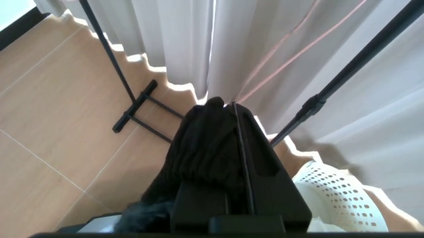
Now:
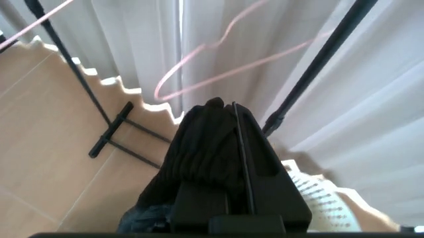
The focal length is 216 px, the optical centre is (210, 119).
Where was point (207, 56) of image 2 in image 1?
[238, 35]
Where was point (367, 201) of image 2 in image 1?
[393, 202]
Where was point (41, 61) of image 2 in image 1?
[71, 34]
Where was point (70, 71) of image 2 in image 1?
[99, 46]
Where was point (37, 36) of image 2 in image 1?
[68, 10]
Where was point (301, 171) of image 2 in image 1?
[325, 164]
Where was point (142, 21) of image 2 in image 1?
out of view
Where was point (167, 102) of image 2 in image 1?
[191, 82]
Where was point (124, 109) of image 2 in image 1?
[148, 87]
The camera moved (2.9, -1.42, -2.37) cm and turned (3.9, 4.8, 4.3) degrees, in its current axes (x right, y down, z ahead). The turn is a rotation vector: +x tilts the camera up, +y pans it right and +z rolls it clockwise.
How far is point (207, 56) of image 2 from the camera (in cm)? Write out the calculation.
In image 1: (238, 35)
Lens distortion: small
With the camera's turn undone = (238, 35) rotated by (-3.9, -4.8, -4.3) degrees = (214, 51)
Shift in x = 214 − 207 = 7 px, too small to triangulate
Depth by eye ≈ 84.4 cm
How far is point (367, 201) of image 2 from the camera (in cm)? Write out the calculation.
In image 1: (393, 202)
Lens distortion: small
With the camera's turn undone = (393, 202) rotated by (-3.9, -4.8, -4.3) degrees = (374, 200)
Shift in x = 374 − 367 = 7 px, too small to triangulate
Depth by eye ≈ 124.7 cm
